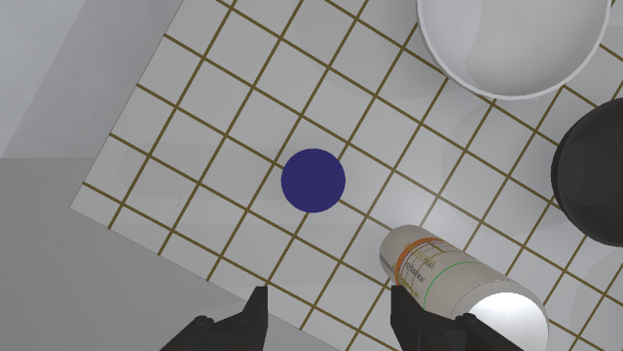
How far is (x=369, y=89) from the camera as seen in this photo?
0.909 ft

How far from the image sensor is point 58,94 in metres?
0.335

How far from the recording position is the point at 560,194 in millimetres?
254

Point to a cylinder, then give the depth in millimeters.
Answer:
(312,180), 221 millimeters

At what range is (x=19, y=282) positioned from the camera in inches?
38.46

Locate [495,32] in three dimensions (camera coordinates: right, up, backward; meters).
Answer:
(0.160, 0.123, -0.276)

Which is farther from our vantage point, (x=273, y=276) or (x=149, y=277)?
(x=149, y=277)

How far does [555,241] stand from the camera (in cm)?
29.6

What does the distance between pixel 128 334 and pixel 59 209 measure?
1.453 ft

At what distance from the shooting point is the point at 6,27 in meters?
0.251

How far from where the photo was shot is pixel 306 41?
271 mm

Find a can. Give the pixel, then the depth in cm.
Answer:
(462,286), 16.3 cm

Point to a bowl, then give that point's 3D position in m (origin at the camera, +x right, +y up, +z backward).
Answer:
[511, 42], at (0.174, 0.115, -0.277)

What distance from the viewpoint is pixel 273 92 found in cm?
27.3

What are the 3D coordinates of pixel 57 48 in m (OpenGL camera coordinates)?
(-0.242, 0.121, -0.304)

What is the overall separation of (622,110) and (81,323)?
1325 millimetres

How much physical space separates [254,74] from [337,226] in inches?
5.90

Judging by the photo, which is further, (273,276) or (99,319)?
(99,319)

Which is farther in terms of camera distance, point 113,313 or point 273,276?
point 113,313

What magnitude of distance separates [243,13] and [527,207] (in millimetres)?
304
